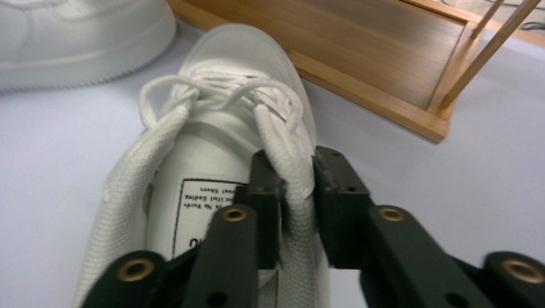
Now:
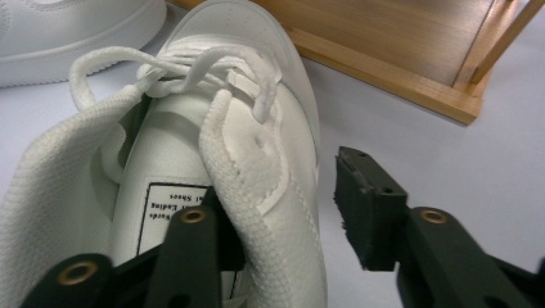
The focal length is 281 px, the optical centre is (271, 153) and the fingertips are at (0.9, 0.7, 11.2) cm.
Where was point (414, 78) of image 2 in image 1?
[394, 101]
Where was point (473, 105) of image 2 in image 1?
[442, 127]
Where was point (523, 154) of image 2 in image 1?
[480, 170]
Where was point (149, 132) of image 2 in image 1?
[185, 138]
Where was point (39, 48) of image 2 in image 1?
[57, 56]
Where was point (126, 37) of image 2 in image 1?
[139, 50]
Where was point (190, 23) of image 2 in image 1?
[207, 47]
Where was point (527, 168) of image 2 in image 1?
[483, 182]
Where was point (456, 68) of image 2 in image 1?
[429, 94]
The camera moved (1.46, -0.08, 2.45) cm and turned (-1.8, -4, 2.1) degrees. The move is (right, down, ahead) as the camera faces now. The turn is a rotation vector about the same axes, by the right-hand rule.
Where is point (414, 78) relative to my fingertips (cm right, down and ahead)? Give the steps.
Match in image 1: (394, 101)
Lens distortion: small
Corrected for the turn = (394, 101) rotated by (1.8, 4, -2.1) degrees = (417, 85)
Shift in y = 85 - 78 = 7 px, too small to triangulate
Depth by eye ≈ 21.1 cm
Right of the camera = (x - centre x) * depth / focal length = (414 - 271) * 21.1 / 281 = 10.7 cm
Down from the camera = (y - centre y) * depth / focal length = (78 - 153) * 21.1 / 281 = -5.6 cm
From the fingertips = (right, down, depth) - fingertips = (10.7, -5.6, 21.1) - (0.9, 0.7, 11.2) = (9.8, -6.3, 9.9) cm
Would closing now pinch that exact spot? no
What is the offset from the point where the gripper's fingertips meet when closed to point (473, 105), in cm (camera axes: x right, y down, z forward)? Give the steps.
Match in image 1: (442, 127)
Lens distortion: small
Corrected for the turn = (442, 127) rotated by (1.8, 4, -2.1) degrees = (470, 110)
Shift in y = 110 - 105 = 5 px, too small to triangulate
Depth by eye ≈ 19.6 cm
Right of the camera ≈ 14.3 cm
Down from the camera ≈ -3.4 cm
From the fingertips = (right, down, depth) - fingertips = (14.3, -3.4, 19.6) - (0.9, 0.7, 11.2) = (13.4, -4.1, 8.4) cm
Would closing now pinch that exact spot? no
